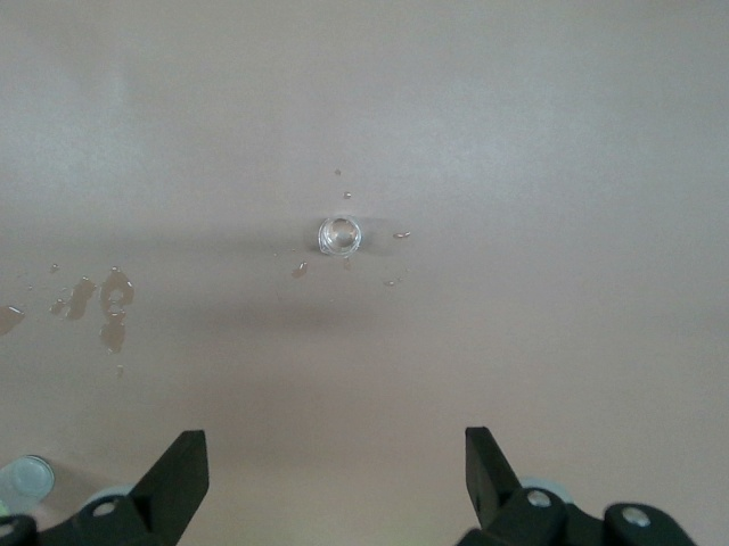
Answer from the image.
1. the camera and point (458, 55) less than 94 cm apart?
Yes.
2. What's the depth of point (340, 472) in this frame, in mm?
Roughly 654 mm.
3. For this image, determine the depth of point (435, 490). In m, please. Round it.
It's 0.65 m away.
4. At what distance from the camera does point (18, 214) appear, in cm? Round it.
Around 60 cm.
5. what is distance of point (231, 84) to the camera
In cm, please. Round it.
The depth is 56 cm.
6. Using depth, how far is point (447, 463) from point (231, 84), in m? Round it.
Around 0.60 m.
